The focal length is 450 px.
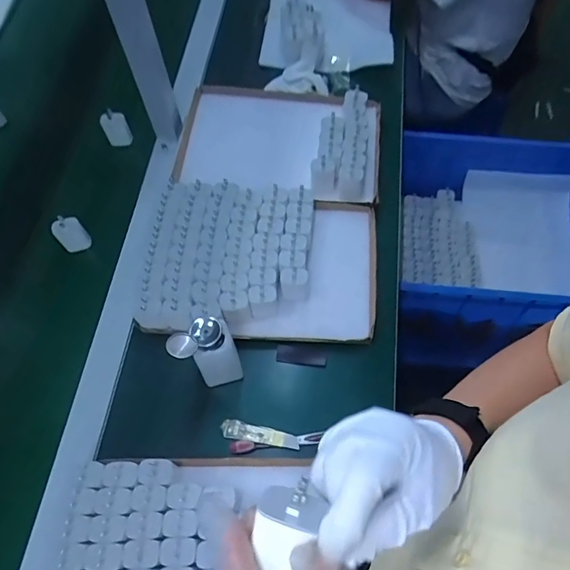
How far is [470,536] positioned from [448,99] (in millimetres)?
1196

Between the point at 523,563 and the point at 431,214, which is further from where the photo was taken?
the point at 431,214

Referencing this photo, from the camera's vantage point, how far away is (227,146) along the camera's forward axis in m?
1.06

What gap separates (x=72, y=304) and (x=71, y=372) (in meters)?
0.14

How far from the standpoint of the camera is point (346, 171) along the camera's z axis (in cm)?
76.9

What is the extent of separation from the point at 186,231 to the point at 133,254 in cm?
8.3

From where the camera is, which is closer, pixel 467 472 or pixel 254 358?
pixel 467 472

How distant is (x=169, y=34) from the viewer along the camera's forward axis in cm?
134.4

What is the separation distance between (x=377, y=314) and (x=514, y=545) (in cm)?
46.3

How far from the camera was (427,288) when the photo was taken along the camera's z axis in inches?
32.36

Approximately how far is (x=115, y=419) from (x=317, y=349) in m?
0.30

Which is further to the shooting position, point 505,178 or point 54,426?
point 505,178

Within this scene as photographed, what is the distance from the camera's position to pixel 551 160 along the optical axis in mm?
1027

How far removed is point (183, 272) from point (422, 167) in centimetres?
64.5

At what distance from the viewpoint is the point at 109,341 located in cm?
64.2

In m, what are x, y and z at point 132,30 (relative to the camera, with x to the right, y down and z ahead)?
(-0.221, -0.369, 0.742)

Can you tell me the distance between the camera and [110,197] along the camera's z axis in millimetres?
833

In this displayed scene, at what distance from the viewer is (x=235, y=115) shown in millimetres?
977

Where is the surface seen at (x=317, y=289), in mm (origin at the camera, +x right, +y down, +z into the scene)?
(55, 11, 727)

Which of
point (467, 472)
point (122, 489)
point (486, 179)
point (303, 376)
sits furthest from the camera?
point (486, 179)

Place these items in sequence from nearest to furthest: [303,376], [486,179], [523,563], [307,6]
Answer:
[523,563]
[303,376]
[307,6]
[486,179]

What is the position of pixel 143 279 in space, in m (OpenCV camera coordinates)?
(-0.197, -0.003, 0.658)

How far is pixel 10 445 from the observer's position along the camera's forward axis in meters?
0.85
